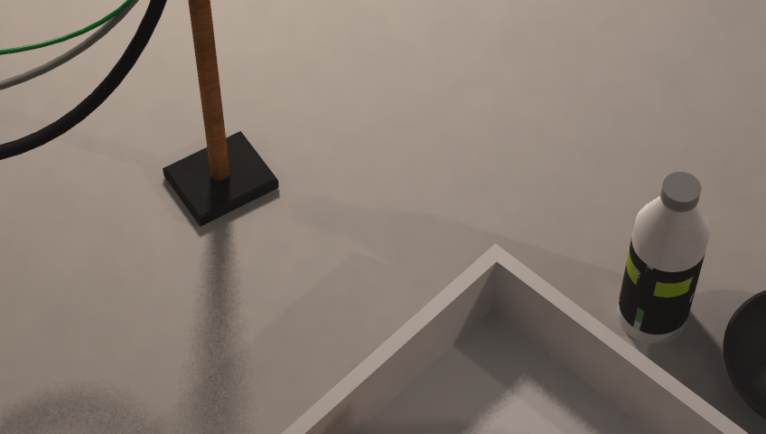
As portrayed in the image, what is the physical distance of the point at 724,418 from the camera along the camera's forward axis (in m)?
1.335

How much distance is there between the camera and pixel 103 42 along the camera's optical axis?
1667 mm

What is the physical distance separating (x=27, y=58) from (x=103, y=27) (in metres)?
0.347

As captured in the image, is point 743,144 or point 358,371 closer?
point 358,371

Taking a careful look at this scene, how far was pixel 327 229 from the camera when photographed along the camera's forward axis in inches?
60.44

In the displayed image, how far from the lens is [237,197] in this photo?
5.044 feet

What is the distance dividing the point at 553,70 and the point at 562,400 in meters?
0.367

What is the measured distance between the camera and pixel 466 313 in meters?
1.440

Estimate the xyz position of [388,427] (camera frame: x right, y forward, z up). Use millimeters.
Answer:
(5, 1412, -173)

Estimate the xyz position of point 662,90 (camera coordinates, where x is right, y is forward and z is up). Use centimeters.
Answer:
(26.6, 163.2, 12.0)

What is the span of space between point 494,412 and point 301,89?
0.393m

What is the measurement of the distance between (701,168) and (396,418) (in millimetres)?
387

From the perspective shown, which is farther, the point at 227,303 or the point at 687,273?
the point at 227,303

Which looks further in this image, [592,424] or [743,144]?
[743,144]

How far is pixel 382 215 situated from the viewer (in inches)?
60.79

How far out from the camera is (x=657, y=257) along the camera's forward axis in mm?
1366

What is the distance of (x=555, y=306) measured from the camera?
1399mm
